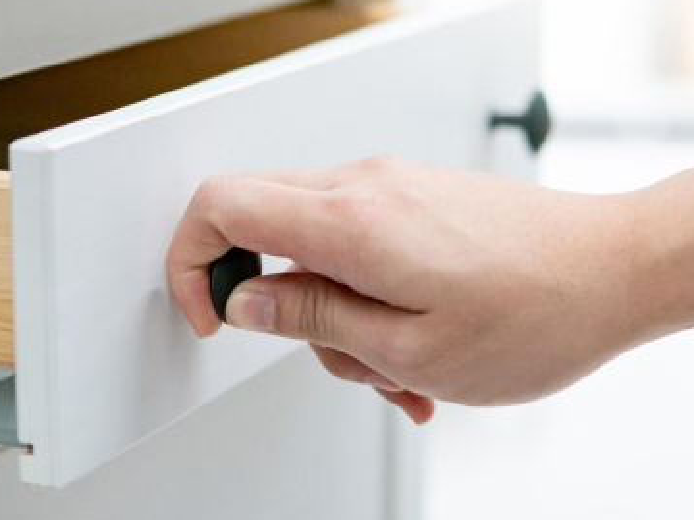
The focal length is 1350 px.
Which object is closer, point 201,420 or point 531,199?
point 531,199

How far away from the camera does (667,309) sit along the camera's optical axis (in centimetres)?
46

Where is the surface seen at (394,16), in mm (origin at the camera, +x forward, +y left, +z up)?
(729, -25, 132)

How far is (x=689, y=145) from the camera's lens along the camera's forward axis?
2.11 meters

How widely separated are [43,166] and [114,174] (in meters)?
0.03

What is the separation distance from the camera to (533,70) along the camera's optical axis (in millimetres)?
712

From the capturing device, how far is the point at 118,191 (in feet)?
1.24

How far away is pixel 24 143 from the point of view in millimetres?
346

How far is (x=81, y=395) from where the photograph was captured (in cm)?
37

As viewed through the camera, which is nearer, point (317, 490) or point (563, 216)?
point (563, 216)

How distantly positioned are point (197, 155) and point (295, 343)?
129mm

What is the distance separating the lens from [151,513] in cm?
55

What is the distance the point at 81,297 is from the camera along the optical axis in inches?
14.4

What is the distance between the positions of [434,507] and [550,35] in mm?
754

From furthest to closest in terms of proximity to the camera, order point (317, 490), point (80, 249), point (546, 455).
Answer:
point (546, 455), point (317, 490), point (80, 249)

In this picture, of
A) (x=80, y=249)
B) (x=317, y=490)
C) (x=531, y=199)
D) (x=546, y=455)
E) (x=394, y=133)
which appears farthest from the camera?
(x=546, y=455)

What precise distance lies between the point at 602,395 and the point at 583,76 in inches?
19.8

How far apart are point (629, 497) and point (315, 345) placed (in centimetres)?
134

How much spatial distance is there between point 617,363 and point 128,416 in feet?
5.61

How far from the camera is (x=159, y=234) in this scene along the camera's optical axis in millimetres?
403

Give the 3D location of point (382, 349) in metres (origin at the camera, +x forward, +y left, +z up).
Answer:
(0.43, -0.01, -0.03)

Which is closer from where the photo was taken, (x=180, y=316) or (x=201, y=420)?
(x=180, y=316)

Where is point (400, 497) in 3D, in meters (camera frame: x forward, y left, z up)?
(0.85, -0.03, -0.15)
